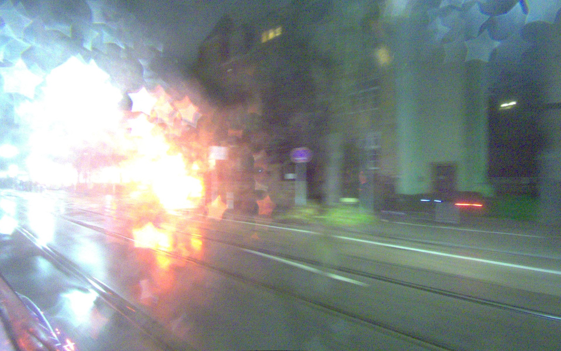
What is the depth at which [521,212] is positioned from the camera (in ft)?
59.8

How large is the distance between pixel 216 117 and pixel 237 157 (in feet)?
25.6

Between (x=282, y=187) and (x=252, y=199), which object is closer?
(x=282, y=187)

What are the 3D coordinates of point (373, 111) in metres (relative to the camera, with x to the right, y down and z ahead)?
(6.69, -4.16, 19.97)

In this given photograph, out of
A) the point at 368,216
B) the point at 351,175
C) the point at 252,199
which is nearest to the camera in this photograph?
the point at 368,216

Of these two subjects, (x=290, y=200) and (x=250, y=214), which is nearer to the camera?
(x=250, y=214)

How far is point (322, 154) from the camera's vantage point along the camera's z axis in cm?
1635

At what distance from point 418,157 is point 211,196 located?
15.7 metres

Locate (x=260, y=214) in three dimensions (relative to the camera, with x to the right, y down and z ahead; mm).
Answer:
(-779, 1925, 14413)

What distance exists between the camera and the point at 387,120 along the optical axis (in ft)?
63.4

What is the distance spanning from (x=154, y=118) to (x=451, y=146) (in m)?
34.3

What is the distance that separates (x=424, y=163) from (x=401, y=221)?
1462 cm

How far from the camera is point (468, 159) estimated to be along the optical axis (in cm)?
2295

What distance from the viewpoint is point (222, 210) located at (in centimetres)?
1597

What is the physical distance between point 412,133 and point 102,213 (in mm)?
20526

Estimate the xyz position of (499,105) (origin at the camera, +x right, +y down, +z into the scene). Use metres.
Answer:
(22.33, -6.72, 29.18)

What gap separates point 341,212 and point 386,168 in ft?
34.4

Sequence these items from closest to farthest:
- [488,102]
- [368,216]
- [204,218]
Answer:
[368,216], [204,218], [488,102]

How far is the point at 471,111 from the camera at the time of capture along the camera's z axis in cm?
2337

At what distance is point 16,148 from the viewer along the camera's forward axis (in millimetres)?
29858

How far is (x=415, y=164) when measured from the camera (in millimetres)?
21676

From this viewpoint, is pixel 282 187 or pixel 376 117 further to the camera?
pixel 376 117

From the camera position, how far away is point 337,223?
32.8 feet
